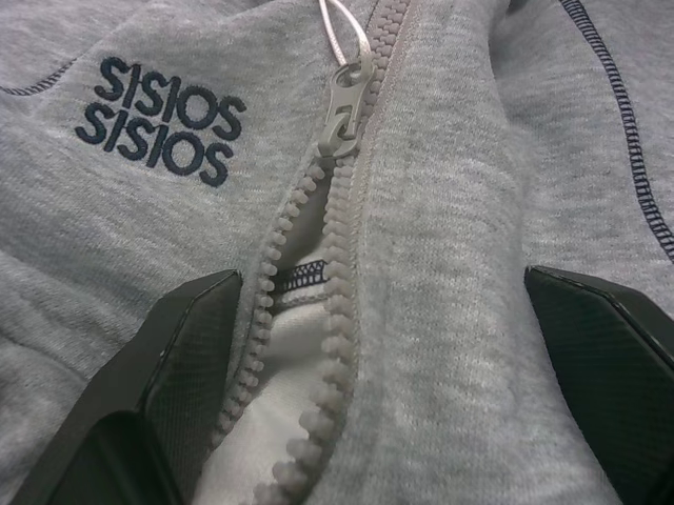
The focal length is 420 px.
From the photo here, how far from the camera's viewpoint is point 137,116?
0.113 m

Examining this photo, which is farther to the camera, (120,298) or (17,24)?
(17,24)

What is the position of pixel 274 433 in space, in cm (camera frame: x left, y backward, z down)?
(1.2, -7.6, 3.3)

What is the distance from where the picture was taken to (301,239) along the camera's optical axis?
0.098m

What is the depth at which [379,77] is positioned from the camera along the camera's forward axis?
107 millimetres

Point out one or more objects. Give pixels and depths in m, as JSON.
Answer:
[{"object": "slider", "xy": [345, 101], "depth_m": 0.106}]

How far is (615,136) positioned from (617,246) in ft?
0.112

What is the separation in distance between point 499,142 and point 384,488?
0.081 meters

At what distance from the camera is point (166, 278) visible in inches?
3.74

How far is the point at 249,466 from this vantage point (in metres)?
0.073

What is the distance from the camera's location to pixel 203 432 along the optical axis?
78 millimetres

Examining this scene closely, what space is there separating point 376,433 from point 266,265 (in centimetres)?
4.4

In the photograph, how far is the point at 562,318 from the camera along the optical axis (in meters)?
0.083

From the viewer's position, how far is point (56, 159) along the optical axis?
101 millimetres

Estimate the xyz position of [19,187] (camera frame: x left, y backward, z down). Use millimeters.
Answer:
(74, -96, -16)

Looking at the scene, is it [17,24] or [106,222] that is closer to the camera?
[106,222]

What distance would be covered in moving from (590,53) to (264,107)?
104 mm

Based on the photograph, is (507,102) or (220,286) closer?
(220,286)
